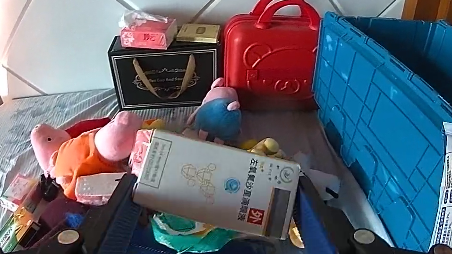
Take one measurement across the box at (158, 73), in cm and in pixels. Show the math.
Actual size ≈ 28.0 cm
Endpoints: (112, 73), (220, 73)
Apparent size = 220 − 112 = 108 px
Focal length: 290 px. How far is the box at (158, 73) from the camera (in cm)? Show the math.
Distance from the camera = focal length × actual size ÷ apparent size = 290 × 28.0 ÷ 108 = 75.2 cm
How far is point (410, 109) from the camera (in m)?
0.338
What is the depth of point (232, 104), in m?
0.577
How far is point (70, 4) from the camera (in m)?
0.715
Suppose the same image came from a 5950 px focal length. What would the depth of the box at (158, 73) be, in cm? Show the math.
Distance from the camera = focal length × actual size ÷ apparent size = 5950 × 28.0 ÷ 108 = 1542.6 cm
